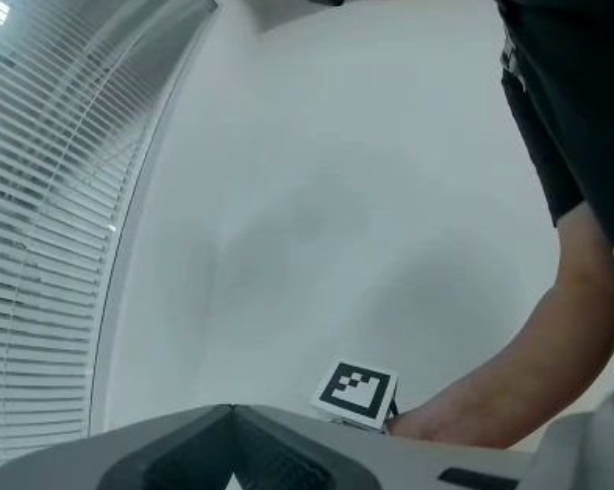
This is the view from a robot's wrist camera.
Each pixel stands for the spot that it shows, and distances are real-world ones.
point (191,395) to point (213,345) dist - 16 cm
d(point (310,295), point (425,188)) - 38 cm
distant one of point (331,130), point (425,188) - point (331,130)
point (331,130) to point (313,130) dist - 6 cm
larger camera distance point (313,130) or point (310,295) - point (313,130)
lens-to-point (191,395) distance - 50 cm
